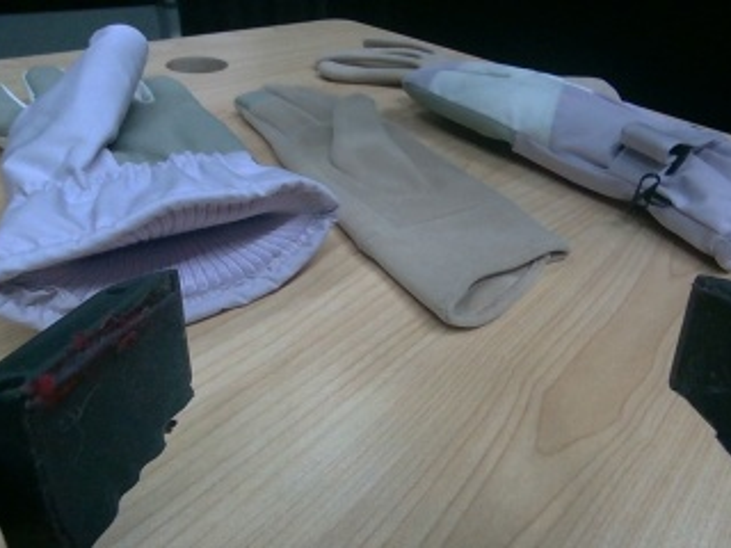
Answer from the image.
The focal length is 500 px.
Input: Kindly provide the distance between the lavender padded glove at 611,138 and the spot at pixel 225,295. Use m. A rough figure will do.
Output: 0.21 meters
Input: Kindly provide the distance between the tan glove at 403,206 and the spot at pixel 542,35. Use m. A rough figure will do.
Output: 0.39 meters
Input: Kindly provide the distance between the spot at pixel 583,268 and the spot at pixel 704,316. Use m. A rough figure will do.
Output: 0.15 meters
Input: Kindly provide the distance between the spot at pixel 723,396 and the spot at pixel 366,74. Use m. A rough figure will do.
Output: 0.39 meters
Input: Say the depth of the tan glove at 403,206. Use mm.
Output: 256 millimeters
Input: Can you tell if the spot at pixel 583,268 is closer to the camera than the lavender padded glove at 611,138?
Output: Yep
